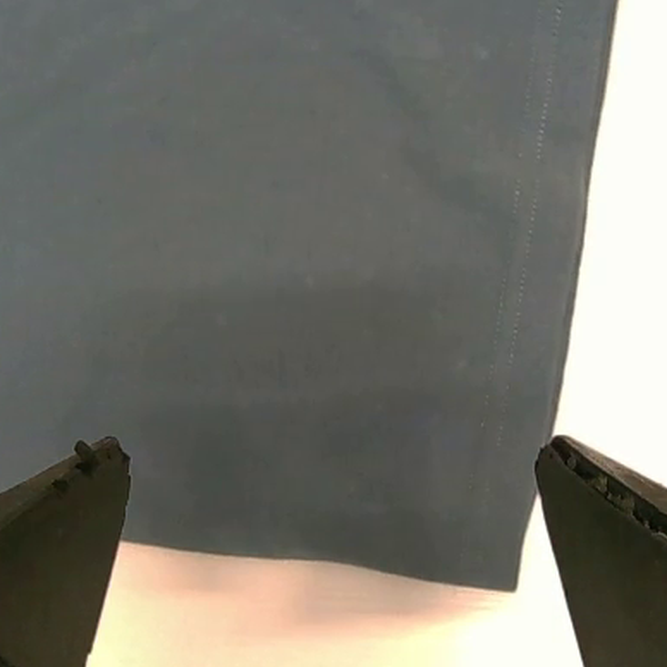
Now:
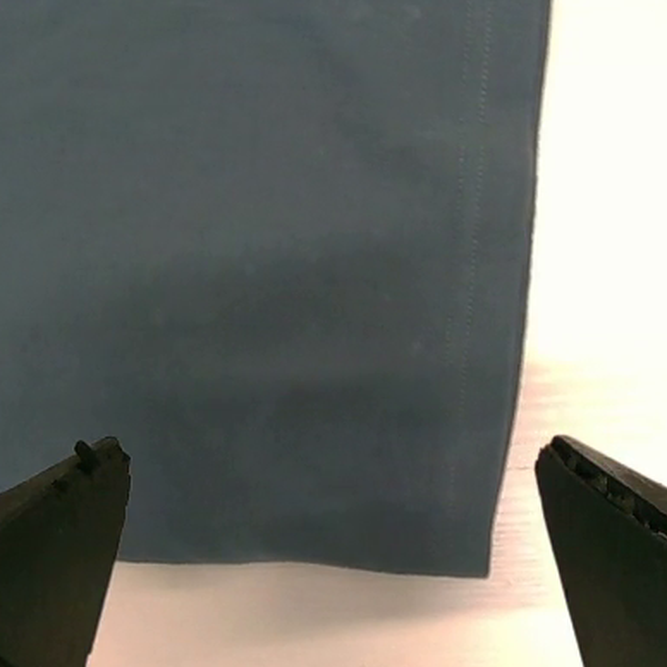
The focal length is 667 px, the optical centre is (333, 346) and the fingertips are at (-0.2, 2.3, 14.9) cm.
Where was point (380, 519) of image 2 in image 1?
[414, 526]
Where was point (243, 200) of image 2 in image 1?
[308, 217]
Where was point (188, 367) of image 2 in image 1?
[243, 368]
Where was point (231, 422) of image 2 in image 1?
[280, 422]
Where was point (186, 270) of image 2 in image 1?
[250, 278]
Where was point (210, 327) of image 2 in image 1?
[267, 333]
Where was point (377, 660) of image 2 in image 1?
[402, 662]
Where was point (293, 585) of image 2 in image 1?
[326, 582]
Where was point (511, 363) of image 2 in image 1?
[551, 386]
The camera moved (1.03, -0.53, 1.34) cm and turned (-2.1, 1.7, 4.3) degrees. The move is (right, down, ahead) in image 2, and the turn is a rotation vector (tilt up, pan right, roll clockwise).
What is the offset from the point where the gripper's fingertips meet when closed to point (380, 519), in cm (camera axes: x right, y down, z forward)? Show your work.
In image 1: (414, 526)
Lens distortion: small
Without the rotation = (414, 526) rotated by (2.1, -1.7, -4.3) degrees = (406, 494)
Shift in x = 406 - 380 = 26 px
Pixels from centre = 406 - 333 = 73 px
Depth = (focal length * move right - pixels from centre * move ahead) / shift = (667 * 1.03 - 73 * 1.34) / 26 = (687.01 - 97.82) / 26 = 589.19 / 26 = 22.7 cm
Right of the camera = (x - centre x) * depth / focal length = (380 - 333) * 22.7 / 667 = 1.6 cm
Down from the camera = (y - centre y) * depth / focal length = (519 - 346) * 22.7 / 667 = 5.9 cm
Offset = (right, down, depth) - fingertips = (1.6, 5.9, 22.7) - (-0.2, 2.3, 14.9) = (1.8, 3.6, 7.8) cm
Between the fingers? no
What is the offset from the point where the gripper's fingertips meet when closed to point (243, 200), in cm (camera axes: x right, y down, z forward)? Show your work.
In image 1: (308, 217)
Lens distortion: small
Without the rotation = (308, 217) rotated by (2.1, -1.7, -4.3) degrees = (277, 194)
Shift in x = 277 - 243 = 34 px
Pixels from centre = 277 - 333 = -56 px
Depth = (focal length * move right - pixels from centre * move ahead) / shift = (667 * 1.03 - (-56) * 1.34) / 34 = (687.01 - (-75.04)) / 34 = 762.05 / 34 = 22.4 cm
Right of the camera = (x - centre x) * depth / focal length = (243 - 333) * 22.4 / 667 = -3.0 cm
Down from the camera = (y - centre y) * depth / focal length = (200 - 346) * 22.4 / 667 = -4.9 cm
Offset = (right, down, depth) - fingertips = (-3.0, -4.9, 22.4) - (-0.2, 2.3, 14.9) = (-2.8, -7.2, 7.5) cm
Between the fingers? no
